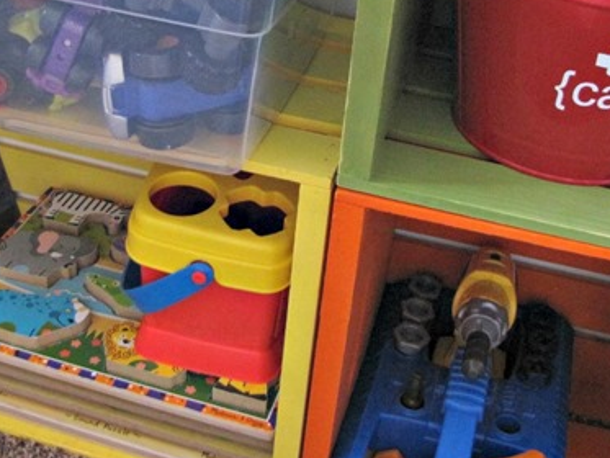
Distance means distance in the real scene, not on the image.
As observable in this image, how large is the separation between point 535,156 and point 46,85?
0.41 metres

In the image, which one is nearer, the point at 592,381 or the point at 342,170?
the point at 342,170

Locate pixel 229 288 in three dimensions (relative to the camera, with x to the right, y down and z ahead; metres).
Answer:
(-0.07, 0.06, 0.90)

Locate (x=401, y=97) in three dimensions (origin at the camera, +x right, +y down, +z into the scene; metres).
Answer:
(0.09, -0.12, 0.87)

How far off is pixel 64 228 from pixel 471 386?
534 millimetres

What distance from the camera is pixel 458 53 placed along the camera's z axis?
0.78 m

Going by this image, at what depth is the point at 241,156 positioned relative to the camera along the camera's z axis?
30.5 inches

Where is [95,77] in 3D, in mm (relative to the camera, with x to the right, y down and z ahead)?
(-175, -126, 763)

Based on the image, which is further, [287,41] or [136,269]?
[136,269]

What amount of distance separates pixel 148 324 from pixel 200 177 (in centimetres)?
17

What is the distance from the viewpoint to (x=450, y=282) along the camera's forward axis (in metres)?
1.17

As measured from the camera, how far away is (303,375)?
877 millimetres

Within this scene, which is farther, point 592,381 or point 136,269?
point 592,381

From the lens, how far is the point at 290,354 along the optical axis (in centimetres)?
87

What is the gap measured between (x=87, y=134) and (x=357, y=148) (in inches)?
9.1

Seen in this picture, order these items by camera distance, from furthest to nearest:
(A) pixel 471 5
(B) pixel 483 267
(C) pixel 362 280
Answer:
(B) pixel 483 267 → (C) pixel 362 280 → (A) pixel 471 5

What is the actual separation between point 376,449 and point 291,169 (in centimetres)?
36

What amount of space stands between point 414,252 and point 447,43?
30 cm

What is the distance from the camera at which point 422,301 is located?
1074mm

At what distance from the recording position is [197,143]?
0.77 metres

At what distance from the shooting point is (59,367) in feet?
3.25

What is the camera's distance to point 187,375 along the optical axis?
3.24 ft

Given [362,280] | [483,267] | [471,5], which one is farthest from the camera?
[483,267]
